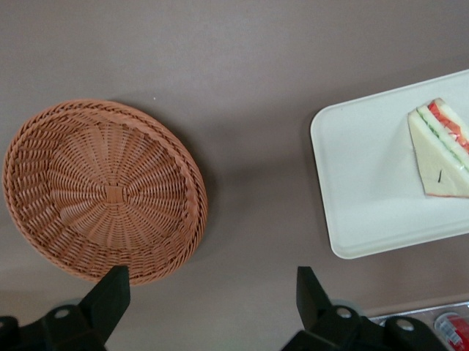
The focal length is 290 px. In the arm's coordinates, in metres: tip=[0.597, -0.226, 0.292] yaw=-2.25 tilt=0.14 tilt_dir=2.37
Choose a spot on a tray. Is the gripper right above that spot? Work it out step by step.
Tray: pixel (366, 183)
Spot straight below the gripper: (229, 156)
Offset right in the image ~ 0.218 m
Offset up in the image ~ -0.047 m
Image right, in the arm's axes = (cos(yaw), sin(yaw)) = (cos(-2.25), sin(-2.25)) = (-0.628, -0.778)
Image up, in the arm's axes = (-sin(yaw), cos(yaw)) = (0.778, -0.628)
Move = offset right * image right + offset up * image up = 0.218 * (-0.628, -0.778) + (-0.047) * (0.778, -0.628) = (-0.173, -0.140) m
New position = tip + move = (0.597, -0.226) + (-0.173, -0.140) = (0.424, -0.366) m
Distance to move = sqrt((-0.173)**2 + (-0.140)**2) = 0.223 m
Lined up (within 0.02 m)? 0.223 >= 0.02, so no
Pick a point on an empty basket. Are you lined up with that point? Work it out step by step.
Empty basket: pixel (103, 190)
Spot straight below the gripper: (229, 156)
Offset right in the image ~ -0.200 m
Offset up in the image ~ -0.052 m
Image right, in the arm's axes = (cos(yaw), sin(yaw)) = (cos(-2.25), sin(-2.25)) = (-0.628, -0.778)
Image up, in the arm's axes = (-sin(yaw), cos(yaw)) = (0.778, -0.628)
Move = offset right * image right + offset up * image up = -0.200 * (-0.628, -0.778) + (-0.052) * (0.778, -0.628) = (0.085, 0.188) m
New position = tip + move = (0.597, -0.226) + (0.085, 0.188) = (0.682, -0.038) m
Distance to move = sqrt(0.085**2 + 0.188**2) = 0.206 m
Lined up (within 0.02 m)? 0.206 >= 0.02, so no
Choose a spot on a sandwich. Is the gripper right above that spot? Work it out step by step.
Sandwich: pixel (440, 150)
Spot straight below the gripper: (229, 156)
Offset right in the image ~ 0.282 m
Offset up in the image ~ 0.020 m
Image right, in the arm's axes = (cos(yaw), sin(yaw)) = (cos(-2.25), sin(-2.25)) = (-0.628, -0.778)
Image up, in the arm's axes = (-sin(yaw), cos(yaw)) = (0.778, -0.628)
Move = offset right * image right + offset up * image up = 0.282 * (-0.628, -0.778) + 0.020 * (0.778, -0.628) = (-0.162, -0.232) m
New position = tip + move = (0.597, -0.226) + (-0.162, -0.232) = (0.435, -0.458) m
Distance to move = sqrt((-0.162)**2 + (-0.232)**2) = 0.283 m
Lined up (within 0.02 m)? 0.283 >= 0.02, so no
